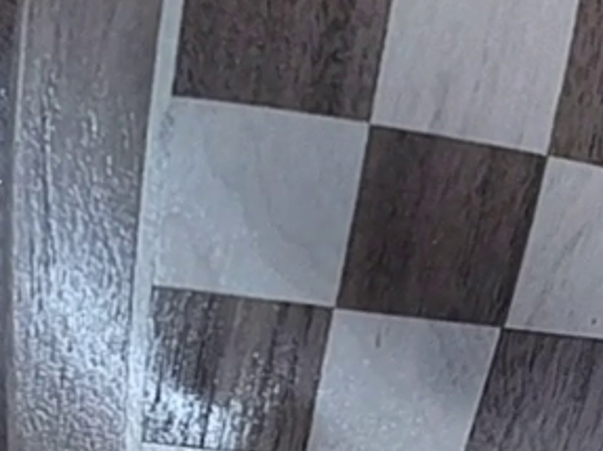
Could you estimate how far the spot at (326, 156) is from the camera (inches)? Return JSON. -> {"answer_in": 4.3}
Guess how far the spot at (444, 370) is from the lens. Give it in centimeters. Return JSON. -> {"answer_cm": 12.0}
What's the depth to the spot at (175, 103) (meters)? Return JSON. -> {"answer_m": 0.104}
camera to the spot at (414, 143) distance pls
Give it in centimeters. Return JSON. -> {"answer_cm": 10.8}
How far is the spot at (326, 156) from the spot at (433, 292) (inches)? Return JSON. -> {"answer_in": 1.1}
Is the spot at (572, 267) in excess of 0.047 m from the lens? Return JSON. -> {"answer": true}
